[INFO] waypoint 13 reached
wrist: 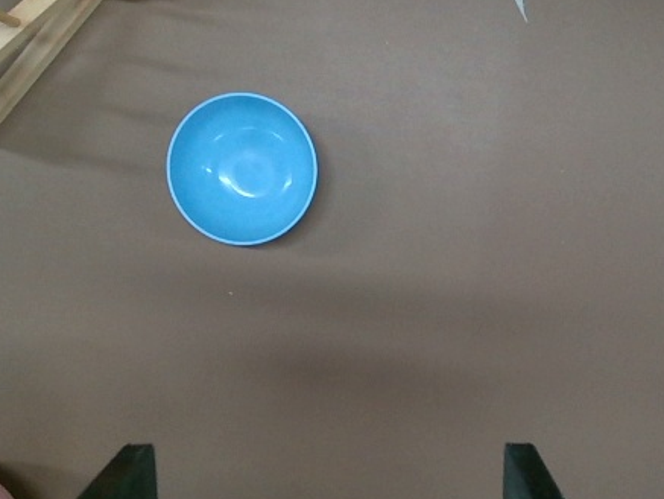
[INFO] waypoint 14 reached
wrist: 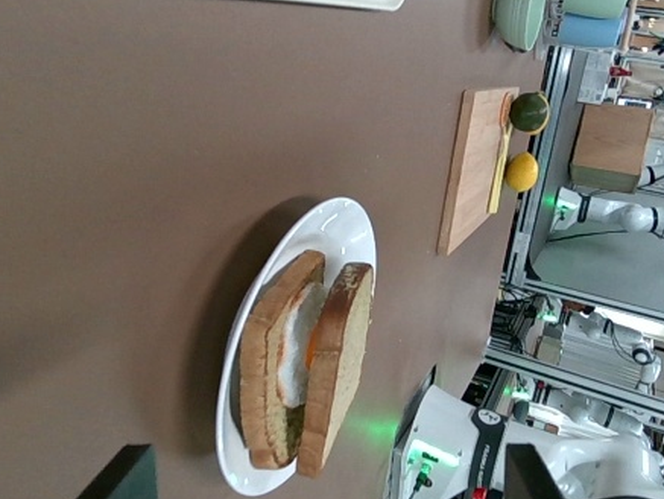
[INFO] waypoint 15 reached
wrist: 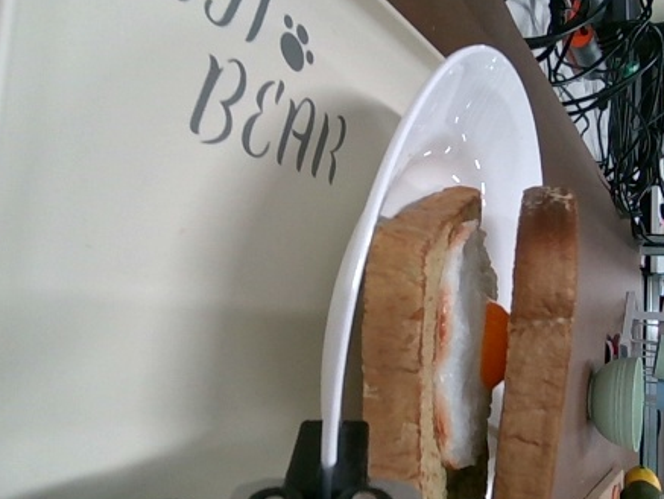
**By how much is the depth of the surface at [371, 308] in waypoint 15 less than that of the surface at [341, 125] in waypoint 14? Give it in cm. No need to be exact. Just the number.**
31

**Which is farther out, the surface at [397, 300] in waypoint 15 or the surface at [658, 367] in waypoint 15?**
surface at [658, 367] in waypoint 15

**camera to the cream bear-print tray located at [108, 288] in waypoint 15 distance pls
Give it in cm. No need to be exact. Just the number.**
15

